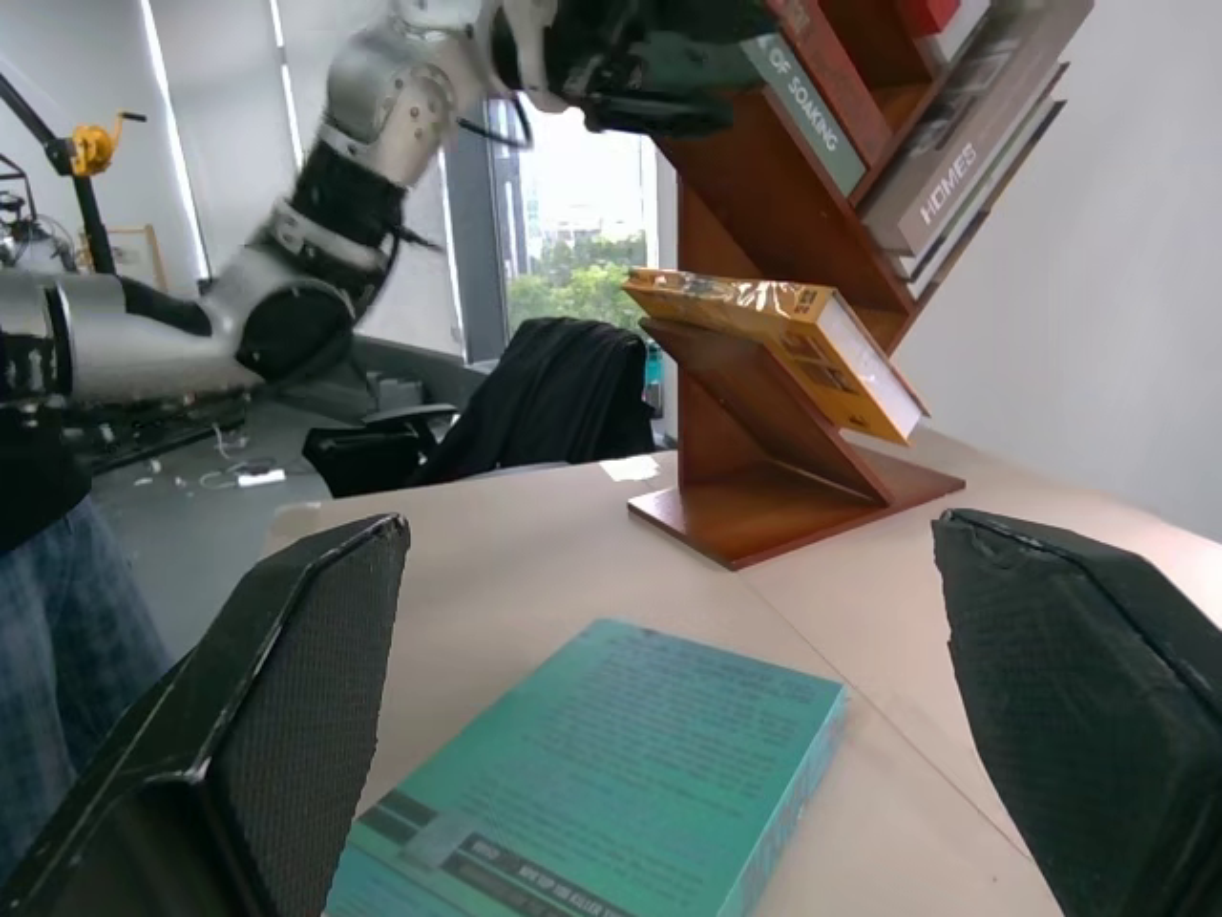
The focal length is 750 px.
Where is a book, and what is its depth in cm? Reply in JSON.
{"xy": [774, 344], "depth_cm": 54.8}
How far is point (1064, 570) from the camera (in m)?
0.076
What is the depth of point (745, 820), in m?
0.320
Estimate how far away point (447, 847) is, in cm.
32.6
